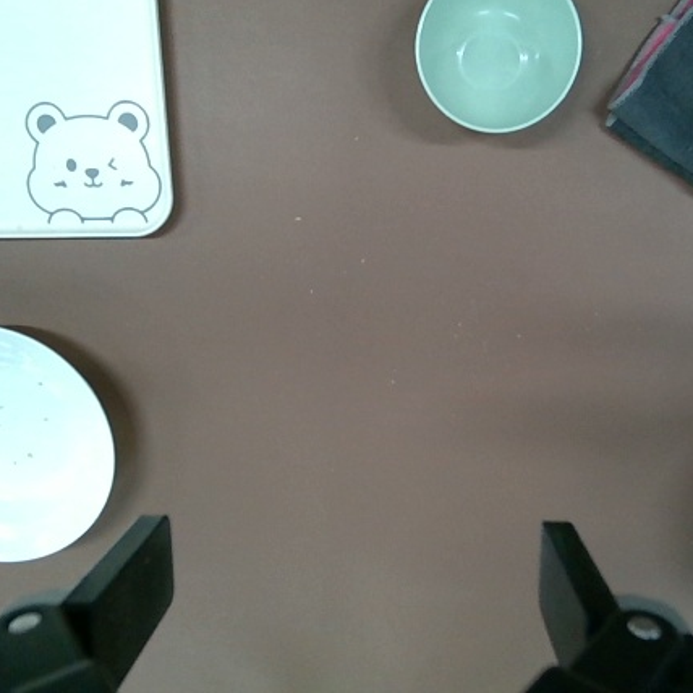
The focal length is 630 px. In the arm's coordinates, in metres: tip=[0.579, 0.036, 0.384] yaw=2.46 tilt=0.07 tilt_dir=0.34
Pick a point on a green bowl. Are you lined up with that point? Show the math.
Green bowl: at (501, 29)
Where the gripper would land: (401, 298)
Error right in the image ≈ 0.081 m
Error up in the image ≈ 0.215 m
Image right, in the arm's axes = (cos(yaw), sin(yaw)) = (cos(2.46), sin(2.46)) = (-0.777, 0.630)
Image up, in the arm's axes = (-sin(yaw), cos(yaw)) = (-0.630, -0.777)
Move = error right * image right + error up * image up = 0.081 * (-0.777, 0.630) + 0.215 * (-0.630, -0.777) = (-0.198, -0.116) m
New position = tip + move = (0.579, 0.036) + (-0.198, -0.116) = (0.381, -0.080) m
Distance to move = sqrt((-0.198)^2 + (-0.116)^2) = 0.229 m
Lined up (within 0.02 m)? 0.229 >= 0.02, so no
